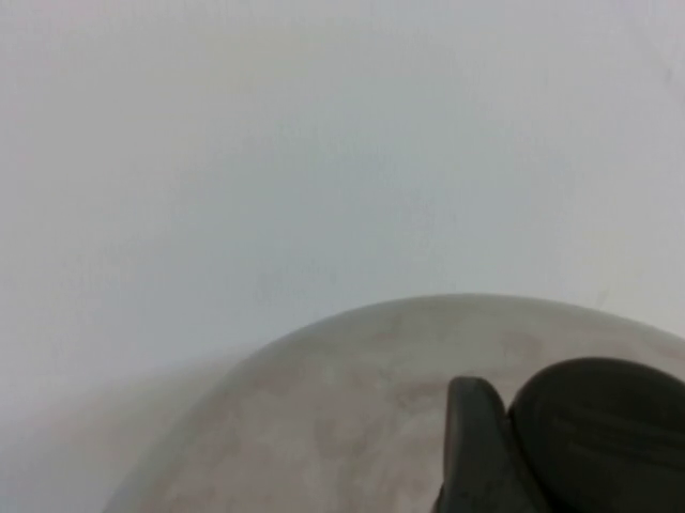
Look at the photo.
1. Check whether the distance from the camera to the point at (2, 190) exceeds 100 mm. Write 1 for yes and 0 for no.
1
